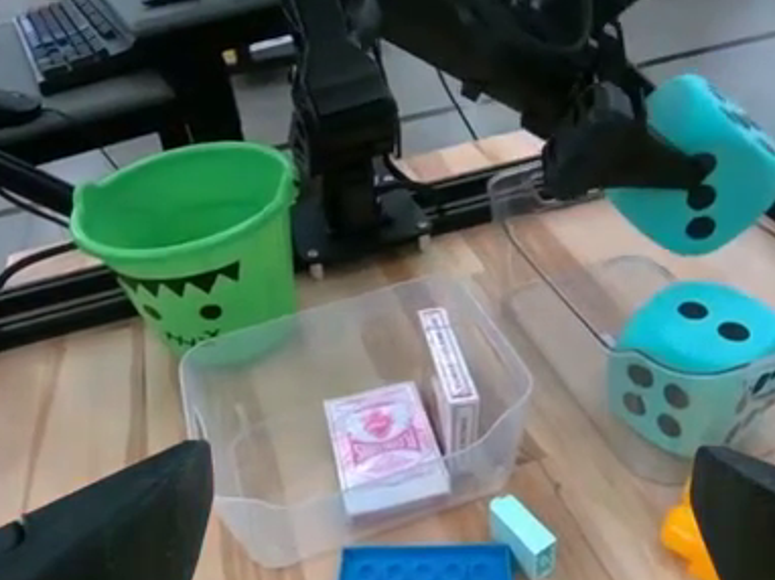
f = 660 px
**Would the green plastic cup have to shift right in the image to move horizontally toward the cyan foam die at (702, 331)? Answer in JSON.**
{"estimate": "yes"}

**Sorting the cyan foam die at (702, 331) and the green plastic cup by pixel x in ascending order, which comes first, the green plastic cup or the cyan foam die at (702, 331)? Answer in JSON.**
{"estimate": "the green plastic cup"}

**Reading the photo as a north-up map, which of the green plastic cup or the cyan foam die at (702, 331) would you reach first when walking in from its northern edge? Answer in JSON.**
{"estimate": "the green plastic cup"}

